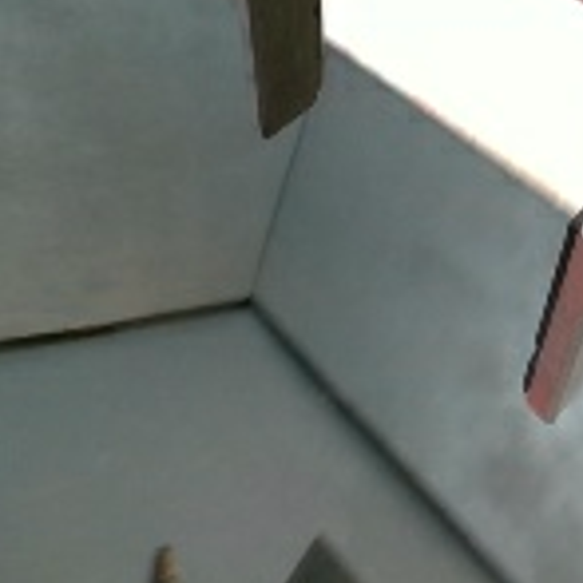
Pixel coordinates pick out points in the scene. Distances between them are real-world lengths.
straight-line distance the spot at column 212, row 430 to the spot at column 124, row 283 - 10.8 cm
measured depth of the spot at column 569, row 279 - 11.0 cm
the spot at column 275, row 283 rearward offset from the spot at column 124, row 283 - 7.0 cm
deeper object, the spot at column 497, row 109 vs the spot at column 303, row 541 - The spot at column 497, row 109
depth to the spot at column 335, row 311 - 49.5 cm
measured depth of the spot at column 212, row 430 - 40.9 cm
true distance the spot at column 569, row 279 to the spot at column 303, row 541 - 27.7 cm
